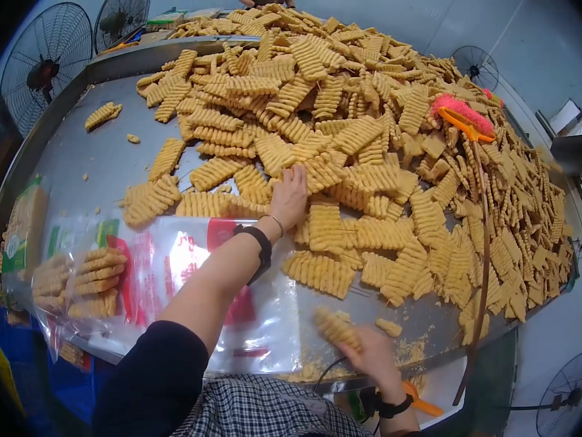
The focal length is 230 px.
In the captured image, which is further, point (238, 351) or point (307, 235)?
point (307, 235)

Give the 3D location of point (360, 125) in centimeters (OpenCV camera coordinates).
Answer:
(20.9, -28.7, 62.5)

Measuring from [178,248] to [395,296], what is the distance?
514 millimetres

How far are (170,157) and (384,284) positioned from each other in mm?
657

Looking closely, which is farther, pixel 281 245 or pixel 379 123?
pixel 379 123

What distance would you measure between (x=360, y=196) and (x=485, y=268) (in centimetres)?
45.2

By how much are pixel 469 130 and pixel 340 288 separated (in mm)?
716

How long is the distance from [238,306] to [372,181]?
1.520ft

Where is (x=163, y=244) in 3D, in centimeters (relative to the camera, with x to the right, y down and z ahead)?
(-30.0, 6.0, 46.2)

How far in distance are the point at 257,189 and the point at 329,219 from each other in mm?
189

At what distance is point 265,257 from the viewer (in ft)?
1.219

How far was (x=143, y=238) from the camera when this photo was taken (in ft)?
1.510

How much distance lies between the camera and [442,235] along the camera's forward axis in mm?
556

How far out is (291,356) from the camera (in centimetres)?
41.0

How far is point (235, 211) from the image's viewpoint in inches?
18.60

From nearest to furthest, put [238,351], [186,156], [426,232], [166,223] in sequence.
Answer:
[238,351] → [166,223] → [426,232] → [186,156]

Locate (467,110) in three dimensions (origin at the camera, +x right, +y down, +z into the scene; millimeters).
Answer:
(621, -388, 543)

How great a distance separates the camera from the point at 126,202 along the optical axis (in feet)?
1.586

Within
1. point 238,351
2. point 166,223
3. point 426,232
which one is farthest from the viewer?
point 426,232

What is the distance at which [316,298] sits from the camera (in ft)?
1.588

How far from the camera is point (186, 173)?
0.566 metres

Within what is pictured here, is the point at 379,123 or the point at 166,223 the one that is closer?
the point at 166,223

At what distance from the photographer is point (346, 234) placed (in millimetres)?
532
